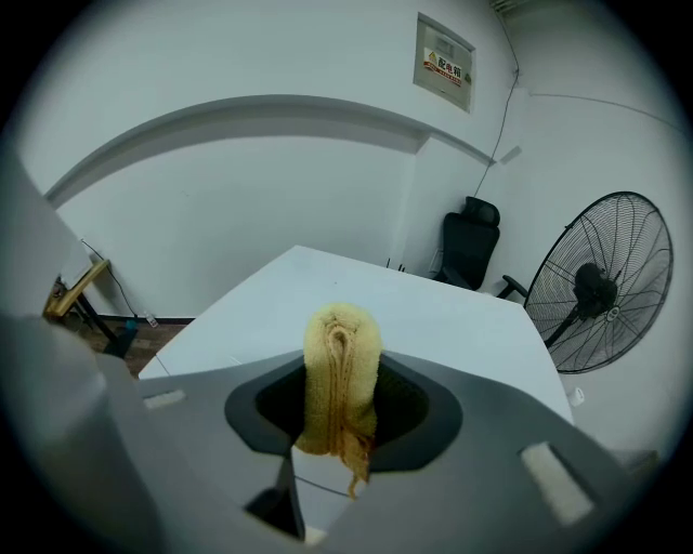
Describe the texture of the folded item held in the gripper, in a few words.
Soft, fuzzy and towel-like
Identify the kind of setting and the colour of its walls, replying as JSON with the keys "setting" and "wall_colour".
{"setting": "indoor room", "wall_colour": "white"}
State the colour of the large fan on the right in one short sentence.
The large fan is black.
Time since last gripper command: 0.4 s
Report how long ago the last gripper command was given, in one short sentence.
The last gripper command was given 0.4 s ago.
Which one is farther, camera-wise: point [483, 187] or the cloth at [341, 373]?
Point [483, 187] lies farther out.
